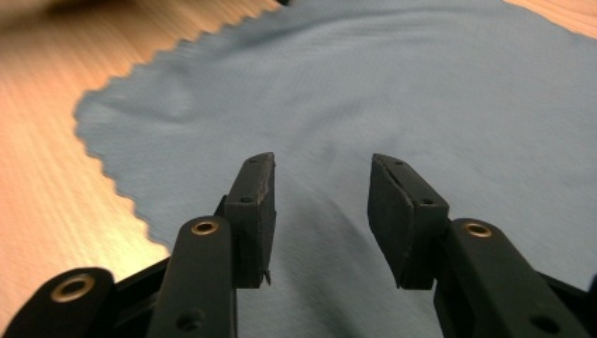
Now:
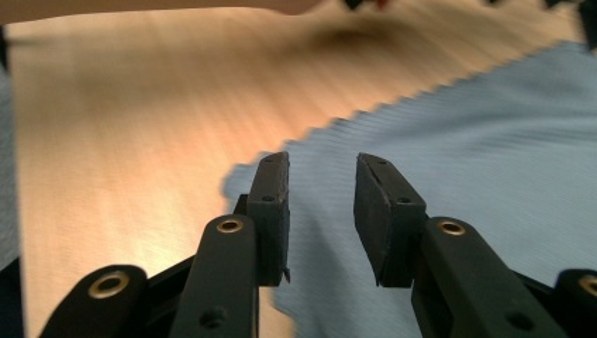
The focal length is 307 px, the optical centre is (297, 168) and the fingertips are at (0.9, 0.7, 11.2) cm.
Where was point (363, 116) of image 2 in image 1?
[206, 37]
